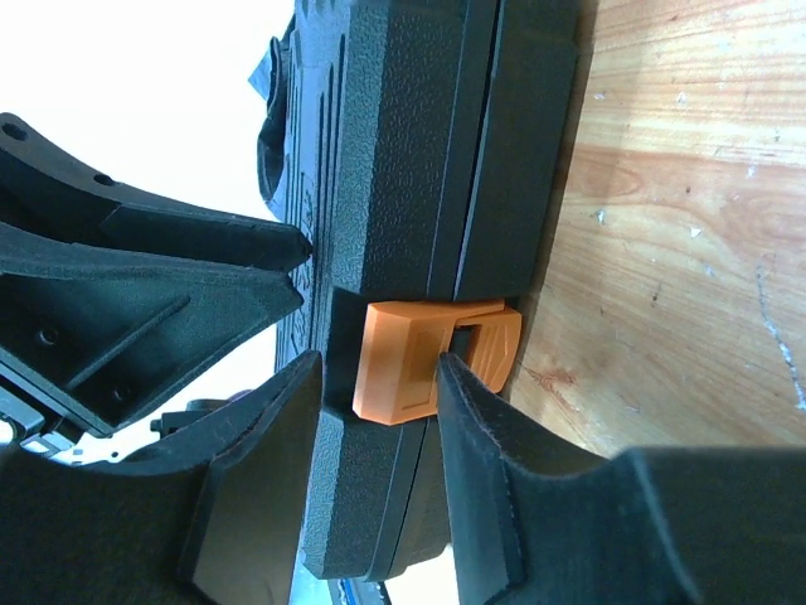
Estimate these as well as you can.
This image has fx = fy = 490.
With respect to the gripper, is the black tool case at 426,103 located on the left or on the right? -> right
